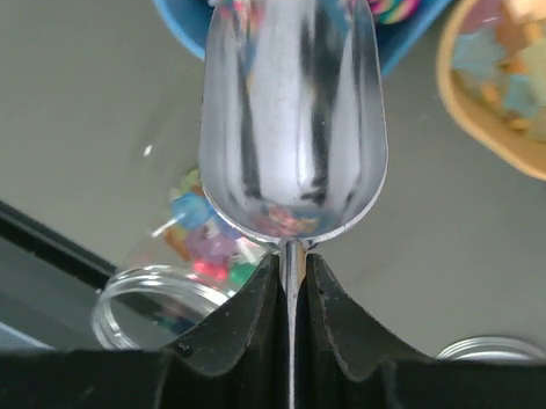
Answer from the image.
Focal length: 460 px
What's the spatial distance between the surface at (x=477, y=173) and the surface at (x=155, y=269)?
about 17.3 centimetres
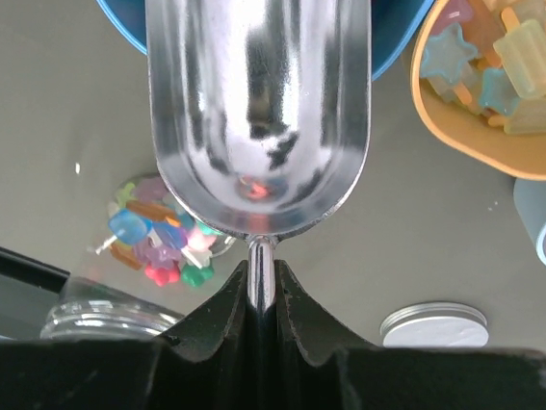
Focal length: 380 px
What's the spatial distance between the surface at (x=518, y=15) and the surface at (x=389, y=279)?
about 18.5 centimetres
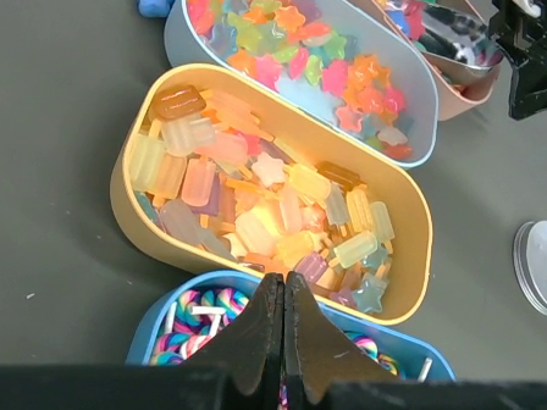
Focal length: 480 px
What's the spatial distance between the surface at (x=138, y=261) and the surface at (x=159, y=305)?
about 4.0 centimetres
